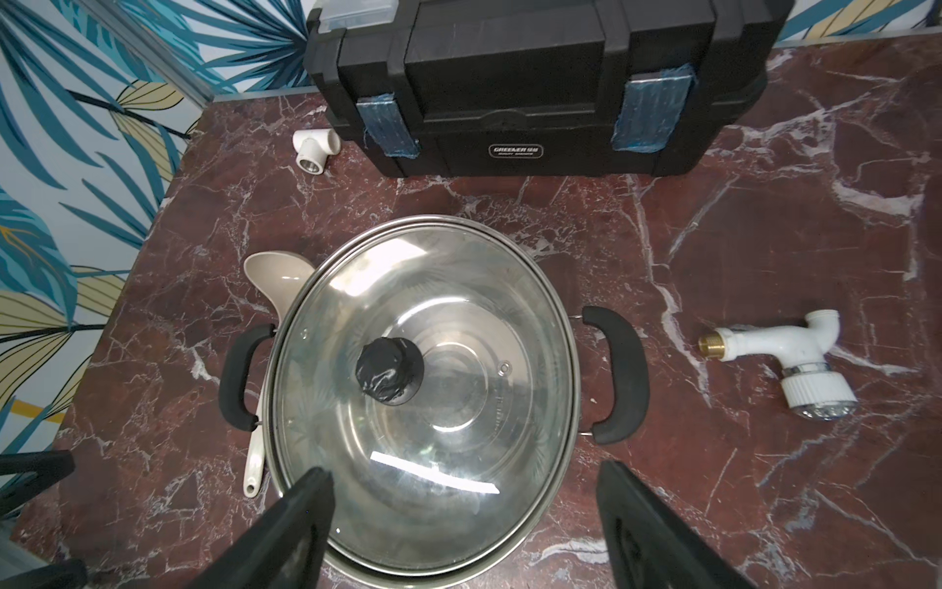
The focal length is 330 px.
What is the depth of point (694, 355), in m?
0.32
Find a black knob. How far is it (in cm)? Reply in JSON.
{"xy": [391, 371], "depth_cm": 21.7}
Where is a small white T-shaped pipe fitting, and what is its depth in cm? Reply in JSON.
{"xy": [315, 148], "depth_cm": 48.8}
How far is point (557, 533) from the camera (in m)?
0.30
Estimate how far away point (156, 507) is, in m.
0.41
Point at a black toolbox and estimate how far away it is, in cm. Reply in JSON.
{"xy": [536, 77], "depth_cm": 28.2}
